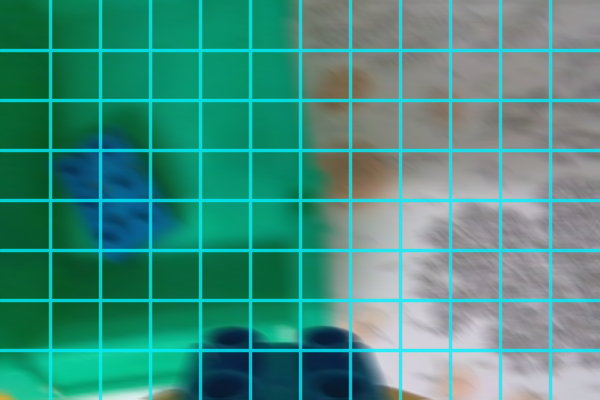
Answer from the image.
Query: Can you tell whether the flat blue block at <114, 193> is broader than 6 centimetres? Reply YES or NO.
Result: NO.
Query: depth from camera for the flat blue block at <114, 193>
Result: 19.8 centimetres.
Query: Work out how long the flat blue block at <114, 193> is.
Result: 5.0 centimetres.
